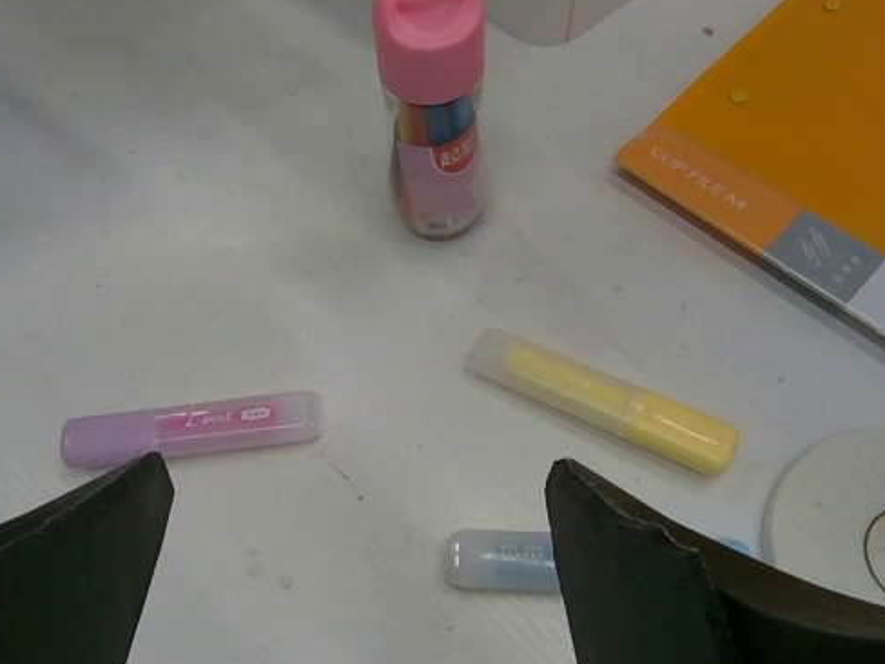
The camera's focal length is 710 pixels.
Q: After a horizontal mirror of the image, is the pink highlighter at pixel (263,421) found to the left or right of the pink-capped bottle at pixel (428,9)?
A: Right
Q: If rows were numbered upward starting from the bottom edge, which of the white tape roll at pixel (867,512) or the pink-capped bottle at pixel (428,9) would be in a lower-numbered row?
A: The white tape roll
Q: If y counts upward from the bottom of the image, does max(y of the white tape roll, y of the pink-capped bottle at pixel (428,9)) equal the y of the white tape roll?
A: No
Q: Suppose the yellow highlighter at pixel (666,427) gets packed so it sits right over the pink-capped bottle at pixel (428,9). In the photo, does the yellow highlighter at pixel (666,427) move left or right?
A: Left
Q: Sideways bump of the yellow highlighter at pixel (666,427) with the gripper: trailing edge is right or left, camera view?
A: Left
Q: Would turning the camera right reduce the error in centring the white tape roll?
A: Yes
